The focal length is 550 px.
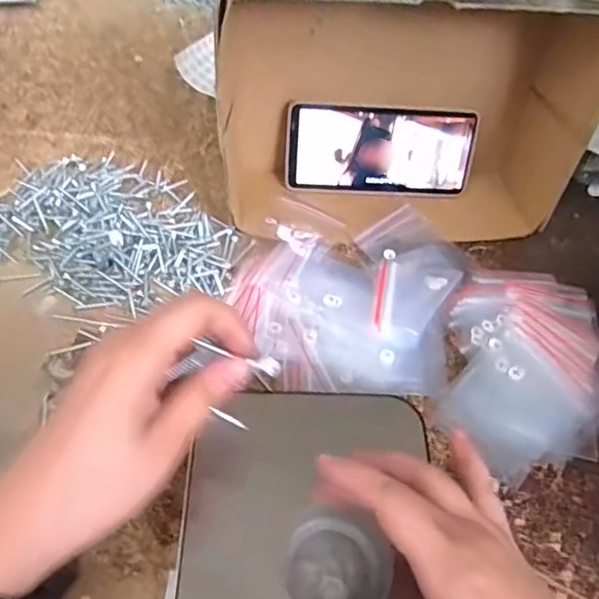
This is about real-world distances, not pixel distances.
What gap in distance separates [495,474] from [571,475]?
0.05 meters

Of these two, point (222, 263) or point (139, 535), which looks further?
point (222, 263)

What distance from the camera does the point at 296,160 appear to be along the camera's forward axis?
489 millimetres

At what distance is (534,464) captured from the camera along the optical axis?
1.210 feet

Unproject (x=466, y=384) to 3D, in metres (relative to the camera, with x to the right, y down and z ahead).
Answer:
(0.120, 0.062, 0.398)

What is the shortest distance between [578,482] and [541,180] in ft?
0.83

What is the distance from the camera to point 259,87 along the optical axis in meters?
0.45

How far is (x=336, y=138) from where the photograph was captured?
0.48 m

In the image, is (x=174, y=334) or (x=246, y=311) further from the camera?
(x=246, y=311)

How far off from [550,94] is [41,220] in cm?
43.0

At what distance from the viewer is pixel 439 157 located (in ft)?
1.61

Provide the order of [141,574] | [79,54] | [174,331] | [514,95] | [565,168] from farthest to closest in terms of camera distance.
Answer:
1. [79,54]
2. [514,95]
3. [565,168]
4. [141,574]
5. [174,331]

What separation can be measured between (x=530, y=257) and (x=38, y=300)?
406 millimetres

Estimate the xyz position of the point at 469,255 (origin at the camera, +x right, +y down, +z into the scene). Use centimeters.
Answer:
(14.7, -3.8, 47.6)

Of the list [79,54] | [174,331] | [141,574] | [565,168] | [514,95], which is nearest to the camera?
[174,331]

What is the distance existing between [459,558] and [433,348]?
19.6 centimetres

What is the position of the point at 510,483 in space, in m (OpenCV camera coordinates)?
(0.137, 0.120, 0.359)

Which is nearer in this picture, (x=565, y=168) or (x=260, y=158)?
(x=565, y=168)

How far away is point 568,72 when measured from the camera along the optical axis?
427 millimetres

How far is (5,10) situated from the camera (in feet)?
2.15

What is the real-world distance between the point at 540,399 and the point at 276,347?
193 millimetres

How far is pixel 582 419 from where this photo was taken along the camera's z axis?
38.7 centimetres

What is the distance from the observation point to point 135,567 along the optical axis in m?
0.31
